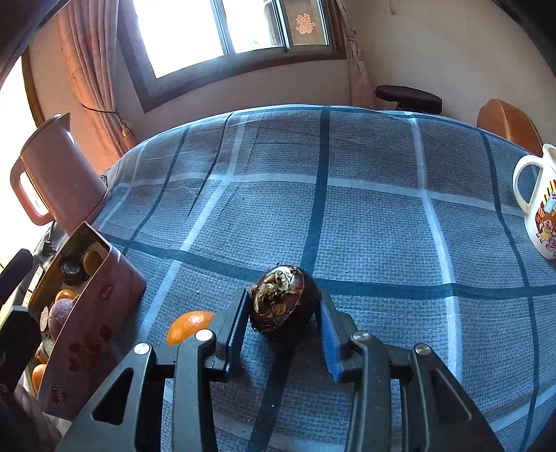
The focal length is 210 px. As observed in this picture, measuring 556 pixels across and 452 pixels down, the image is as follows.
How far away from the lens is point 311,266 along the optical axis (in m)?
0.150

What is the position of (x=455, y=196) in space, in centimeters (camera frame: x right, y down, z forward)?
(17.6, -4.4, 15.8)

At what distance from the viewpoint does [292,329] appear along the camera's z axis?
0.102 m

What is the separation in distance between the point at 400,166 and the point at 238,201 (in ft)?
0.552

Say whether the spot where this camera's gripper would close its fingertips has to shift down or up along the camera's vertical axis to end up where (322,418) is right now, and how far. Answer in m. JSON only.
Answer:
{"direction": "down", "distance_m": 0.059}

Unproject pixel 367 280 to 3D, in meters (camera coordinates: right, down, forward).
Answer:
(0.058, 0.027, 0.132)

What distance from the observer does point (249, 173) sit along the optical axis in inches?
8.66

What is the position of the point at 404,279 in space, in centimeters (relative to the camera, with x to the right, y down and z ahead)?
(8.4, 2.7, 12.5)

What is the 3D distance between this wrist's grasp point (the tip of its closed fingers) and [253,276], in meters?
0.032

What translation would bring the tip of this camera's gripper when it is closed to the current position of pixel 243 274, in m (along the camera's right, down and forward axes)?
(-0.028, -0.011, 0.025)

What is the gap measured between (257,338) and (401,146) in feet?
0.723

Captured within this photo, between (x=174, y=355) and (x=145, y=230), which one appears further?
(x=145, y=230)

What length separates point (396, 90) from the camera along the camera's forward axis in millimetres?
1258

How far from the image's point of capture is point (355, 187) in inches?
7.28

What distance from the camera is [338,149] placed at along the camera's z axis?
0.663 feet

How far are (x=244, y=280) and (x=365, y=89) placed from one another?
88.25 inches

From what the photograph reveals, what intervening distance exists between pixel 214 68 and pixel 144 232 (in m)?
1.217

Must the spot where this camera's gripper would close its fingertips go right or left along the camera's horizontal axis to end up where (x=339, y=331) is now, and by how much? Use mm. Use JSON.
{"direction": "right", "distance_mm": 23}

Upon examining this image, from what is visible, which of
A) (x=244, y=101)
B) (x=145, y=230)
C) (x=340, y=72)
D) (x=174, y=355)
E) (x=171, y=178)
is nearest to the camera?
(x=174, y=355)

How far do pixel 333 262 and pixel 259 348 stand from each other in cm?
7.7

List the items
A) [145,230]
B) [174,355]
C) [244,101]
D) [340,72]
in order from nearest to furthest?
1. [174,355]
2. [145,230]
3. [244,101]
4. [340,72]

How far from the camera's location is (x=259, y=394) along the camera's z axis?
0.097 meters

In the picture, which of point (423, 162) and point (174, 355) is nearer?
point (174, 355)

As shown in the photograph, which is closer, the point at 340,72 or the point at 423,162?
the point at 423,162

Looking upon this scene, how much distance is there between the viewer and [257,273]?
0.153m

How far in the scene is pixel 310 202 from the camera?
7.33 inches

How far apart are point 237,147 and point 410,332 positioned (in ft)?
0.821
